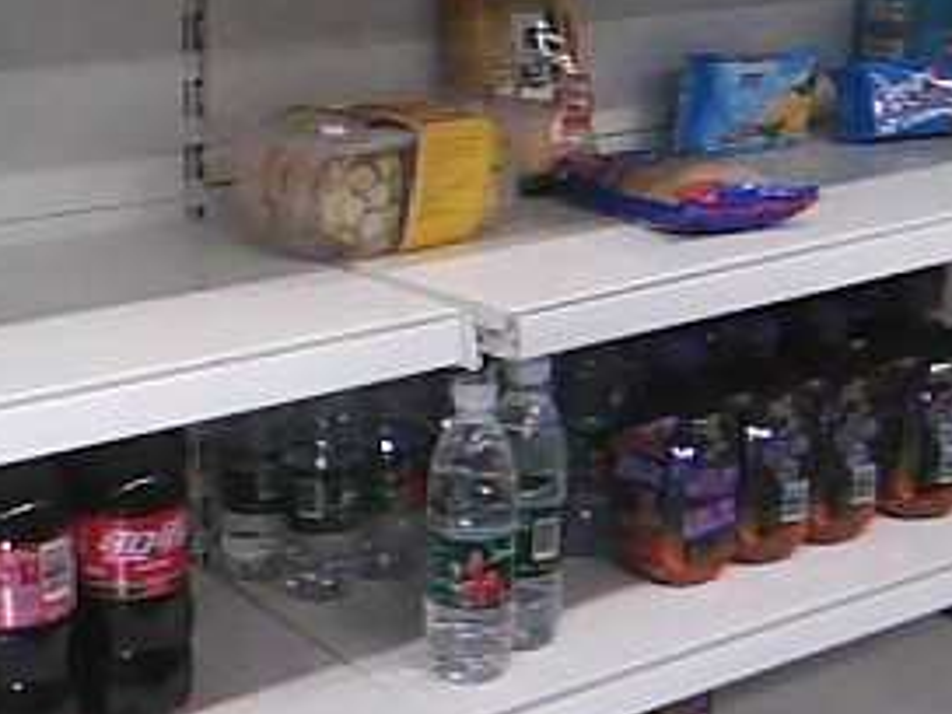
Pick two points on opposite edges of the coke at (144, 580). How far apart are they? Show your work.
Actual span ≈ 6.9 cm
Endpoints: (82, 583), (187, 579)
Apparent span = √((187 - 82)² + (583 - 579)²) = 105 px
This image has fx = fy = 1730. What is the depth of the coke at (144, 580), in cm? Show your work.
Depth = focal length · actual span / apparent span = 1730 · 6.9 / 105 = 113.7 cm
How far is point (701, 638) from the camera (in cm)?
129.5
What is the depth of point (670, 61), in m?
1.559
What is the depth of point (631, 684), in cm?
124.7
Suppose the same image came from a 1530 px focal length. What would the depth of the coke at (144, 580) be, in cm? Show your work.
Depth = focal length · actual span / apparent span = 1530 · 6.9 / 105 = 100.5 cm
